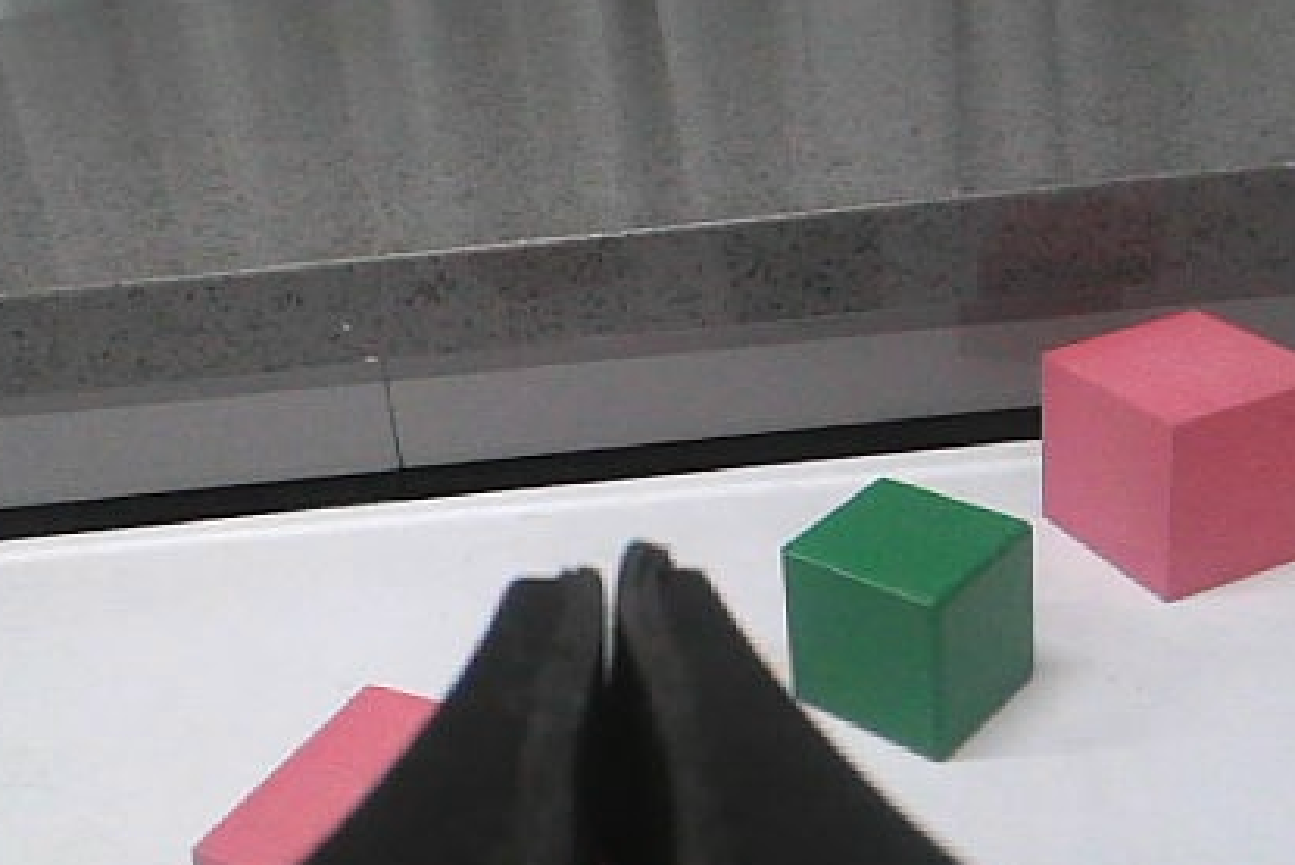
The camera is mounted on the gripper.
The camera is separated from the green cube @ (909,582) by 15.5in.
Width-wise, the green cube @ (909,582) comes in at 2.6in.
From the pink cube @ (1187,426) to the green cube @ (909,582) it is 4.1in.
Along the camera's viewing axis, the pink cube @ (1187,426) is 17.2in out.
